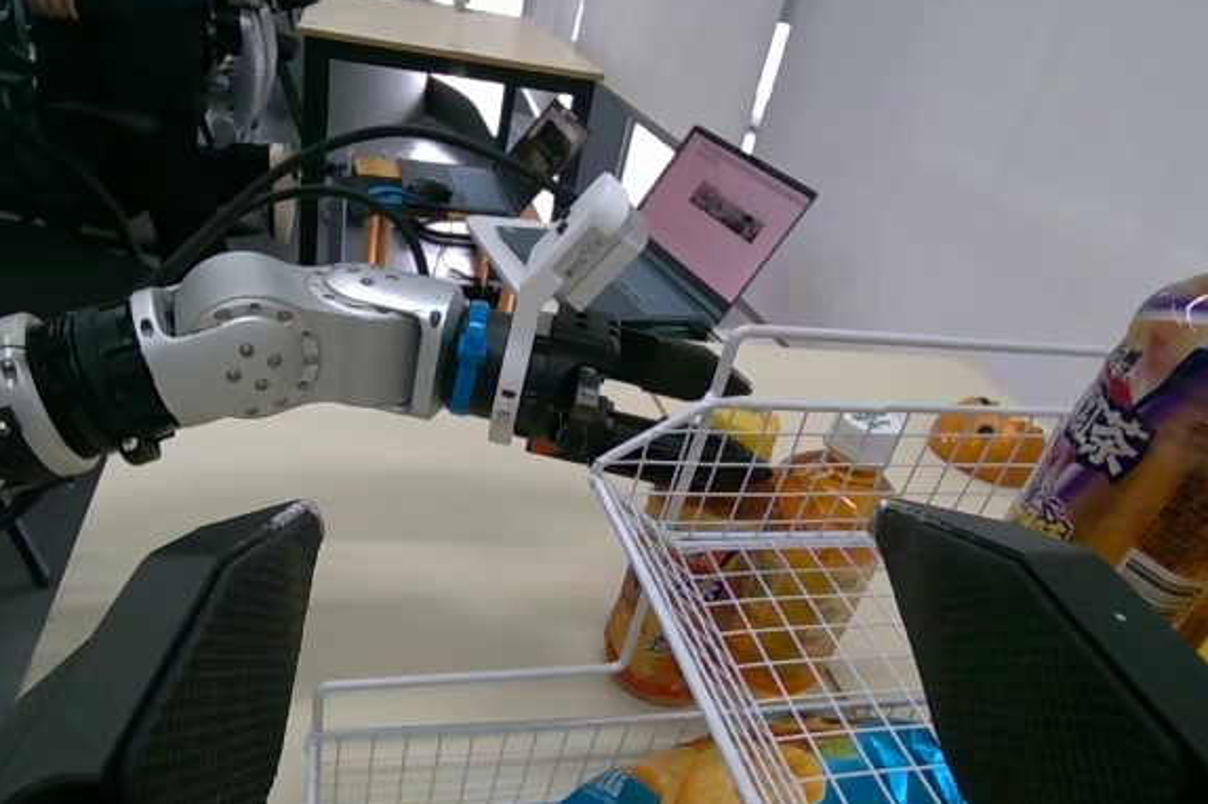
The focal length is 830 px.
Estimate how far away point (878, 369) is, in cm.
77.7
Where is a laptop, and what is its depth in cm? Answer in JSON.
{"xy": [720, 209], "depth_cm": 123.7}
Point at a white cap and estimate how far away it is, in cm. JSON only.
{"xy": [866, 436], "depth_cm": 35.3}
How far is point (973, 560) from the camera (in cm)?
8.2
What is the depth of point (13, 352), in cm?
30.2
